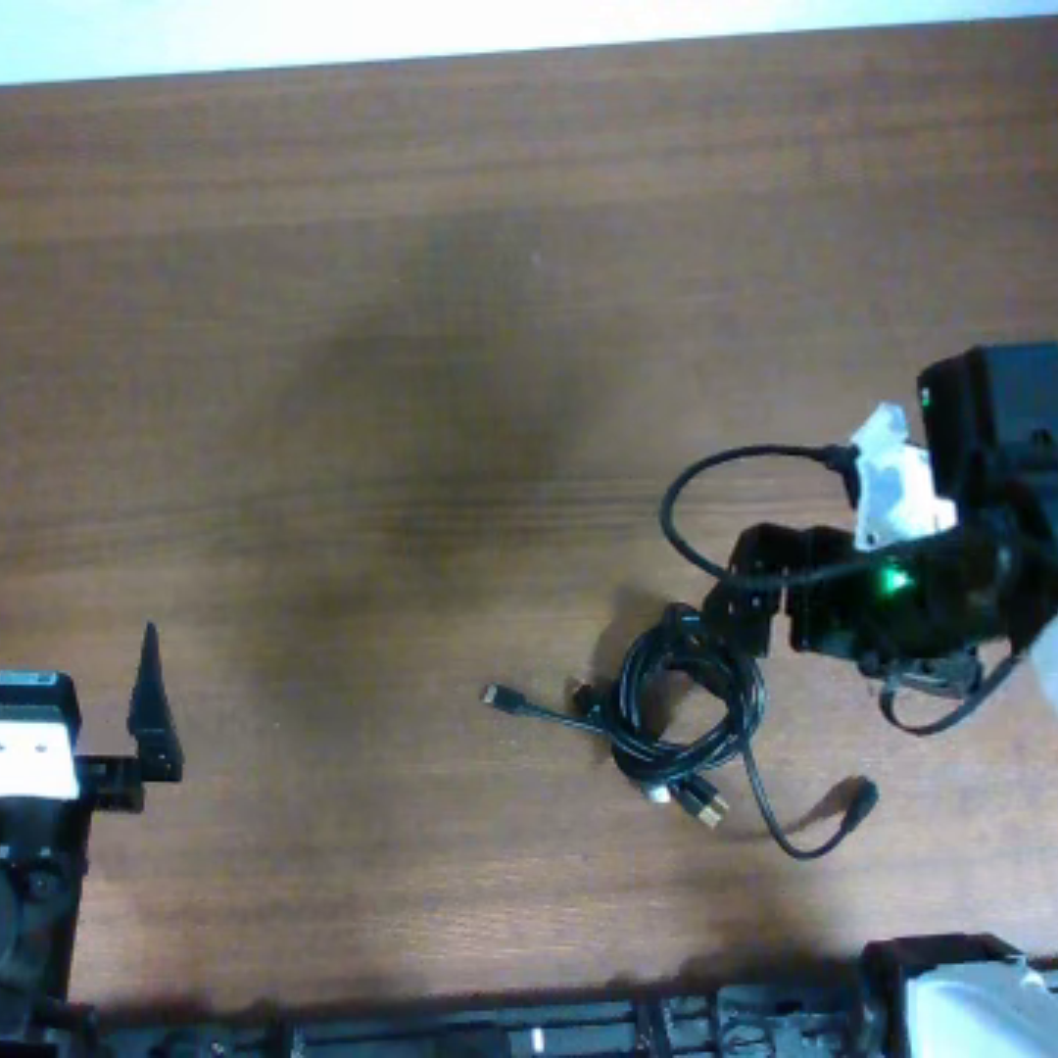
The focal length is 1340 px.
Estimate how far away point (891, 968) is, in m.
0.699
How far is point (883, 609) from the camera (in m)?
0.645
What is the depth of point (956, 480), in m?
0.599
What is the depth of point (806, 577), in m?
0.667
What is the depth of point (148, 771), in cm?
74.7
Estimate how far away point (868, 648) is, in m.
0.666
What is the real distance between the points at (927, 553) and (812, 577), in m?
0.056
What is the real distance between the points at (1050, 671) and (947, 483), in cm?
11.9
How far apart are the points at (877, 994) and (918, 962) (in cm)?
3.1
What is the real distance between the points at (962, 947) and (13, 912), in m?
0.485
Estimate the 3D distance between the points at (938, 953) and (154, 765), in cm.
42.8
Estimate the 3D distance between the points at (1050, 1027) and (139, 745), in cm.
46.1
